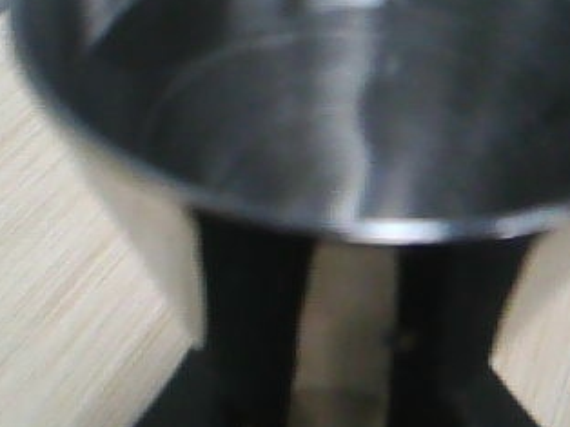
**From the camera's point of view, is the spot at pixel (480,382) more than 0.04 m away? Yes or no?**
yes

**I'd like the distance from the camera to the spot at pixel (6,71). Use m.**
Approximately 0.236 m.

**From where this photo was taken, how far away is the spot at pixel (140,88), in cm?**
The depth is 9.7 cm.

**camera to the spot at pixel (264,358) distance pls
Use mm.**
Approximately 77 mm.

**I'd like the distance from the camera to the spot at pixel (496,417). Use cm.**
Close to 8.9 cm.

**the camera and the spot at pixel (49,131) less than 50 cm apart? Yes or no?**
yes

